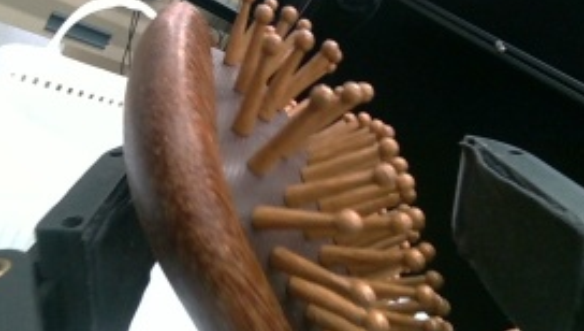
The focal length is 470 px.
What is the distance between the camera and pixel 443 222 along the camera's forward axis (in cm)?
135.3

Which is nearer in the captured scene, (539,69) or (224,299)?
(224,299)

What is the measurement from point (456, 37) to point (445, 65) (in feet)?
0.272

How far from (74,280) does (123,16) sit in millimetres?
1629

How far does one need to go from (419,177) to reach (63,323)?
140.8 cm

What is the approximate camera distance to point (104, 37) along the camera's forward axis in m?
1.527

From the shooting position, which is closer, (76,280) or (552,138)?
(76,280)

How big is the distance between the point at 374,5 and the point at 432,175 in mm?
599

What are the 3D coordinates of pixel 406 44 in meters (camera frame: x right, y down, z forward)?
(0.357, -0.381, 1.465)

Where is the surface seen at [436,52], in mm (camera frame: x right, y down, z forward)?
(425, -334, 1389)

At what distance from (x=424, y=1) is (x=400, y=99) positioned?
0.300 metres

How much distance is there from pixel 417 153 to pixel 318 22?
1.830 ft

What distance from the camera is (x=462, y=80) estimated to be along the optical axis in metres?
1.331

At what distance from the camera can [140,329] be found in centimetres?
28.9

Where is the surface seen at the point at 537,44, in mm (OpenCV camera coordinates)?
(624, -311, 1209)

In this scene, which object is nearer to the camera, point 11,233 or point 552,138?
point 11,233

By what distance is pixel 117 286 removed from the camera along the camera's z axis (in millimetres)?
74

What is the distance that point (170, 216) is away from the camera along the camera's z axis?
0.068m

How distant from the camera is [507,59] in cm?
121.1

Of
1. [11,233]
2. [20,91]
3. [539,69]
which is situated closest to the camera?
[20,91]

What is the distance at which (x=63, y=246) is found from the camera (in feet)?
0.209

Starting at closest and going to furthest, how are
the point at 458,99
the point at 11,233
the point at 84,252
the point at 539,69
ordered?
the point at 84,252 → the point at 11,233 → the point at 539,69 → the point at 458,99

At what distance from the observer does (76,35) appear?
1.477m
